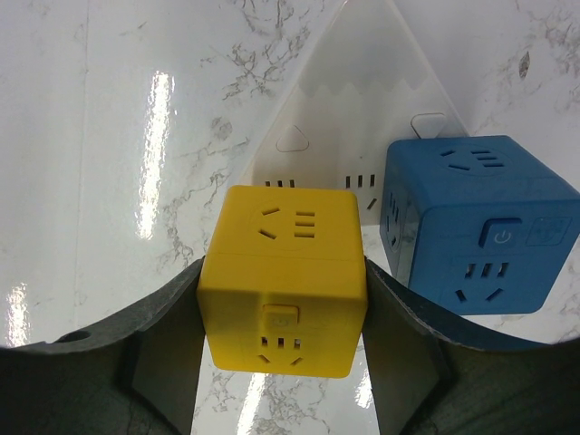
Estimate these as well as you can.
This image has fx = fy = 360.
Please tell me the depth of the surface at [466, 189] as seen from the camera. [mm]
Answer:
130
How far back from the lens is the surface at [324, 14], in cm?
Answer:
18.7
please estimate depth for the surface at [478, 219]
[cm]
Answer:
12.6
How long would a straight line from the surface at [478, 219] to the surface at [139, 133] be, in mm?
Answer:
185
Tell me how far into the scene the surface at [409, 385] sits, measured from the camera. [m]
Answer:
0.085
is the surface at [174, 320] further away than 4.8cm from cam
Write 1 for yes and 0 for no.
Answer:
1
